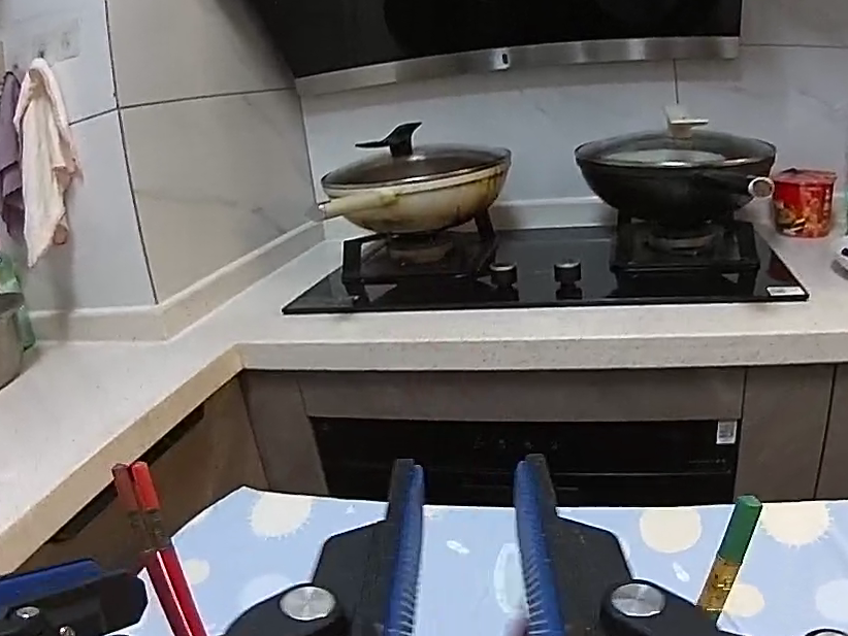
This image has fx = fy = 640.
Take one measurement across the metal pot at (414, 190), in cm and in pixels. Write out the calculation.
Physical span ≈ 23.7 cm
Edge pixels: (352, 164), (489, 205)
Span in the image = √((489 − 352)² + (205 − 164)²) = 143 px
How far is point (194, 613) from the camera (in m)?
0.239
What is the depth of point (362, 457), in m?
0.893
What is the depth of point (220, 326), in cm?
92.4
